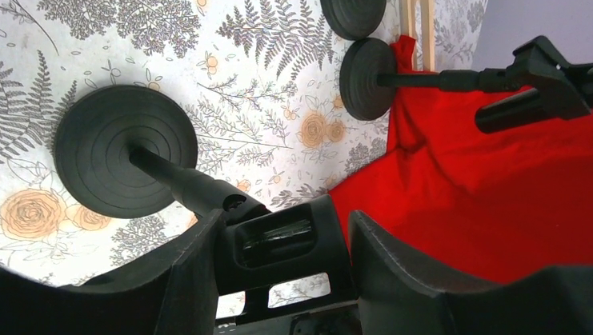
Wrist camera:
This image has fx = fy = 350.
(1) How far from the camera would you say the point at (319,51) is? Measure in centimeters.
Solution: 41 centimeters
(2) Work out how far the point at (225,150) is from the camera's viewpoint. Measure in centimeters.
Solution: 35 centimeters
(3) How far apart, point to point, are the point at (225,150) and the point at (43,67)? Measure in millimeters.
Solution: 164 millimeters
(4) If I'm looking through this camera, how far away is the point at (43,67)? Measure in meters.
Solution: 0.24 meters
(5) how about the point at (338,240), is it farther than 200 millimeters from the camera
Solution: no
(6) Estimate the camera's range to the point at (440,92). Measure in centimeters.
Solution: 49 centimeters
